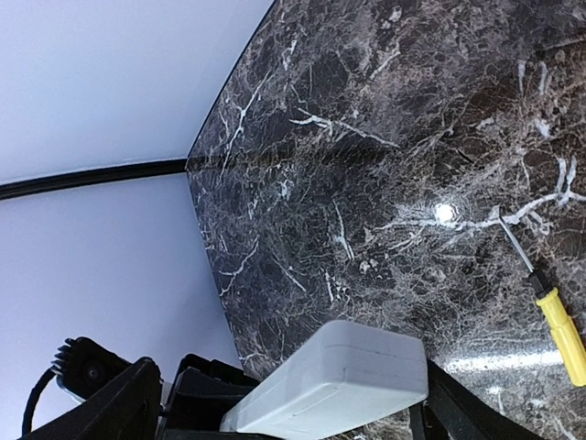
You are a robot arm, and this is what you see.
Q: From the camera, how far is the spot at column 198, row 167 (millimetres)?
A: 706 mm
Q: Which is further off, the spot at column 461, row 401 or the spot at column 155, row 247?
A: the spot at column 155, row 247
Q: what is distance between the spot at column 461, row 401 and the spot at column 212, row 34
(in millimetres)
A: 533 mm
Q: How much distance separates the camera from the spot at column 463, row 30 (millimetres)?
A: 188 mm
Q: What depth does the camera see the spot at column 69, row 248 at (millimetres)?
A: 633 mm
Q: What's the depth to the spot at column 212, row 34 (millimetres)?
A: 436 mm
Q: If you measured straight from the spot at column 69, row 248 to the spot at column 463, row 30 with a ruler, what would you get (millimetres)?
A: 825 mm
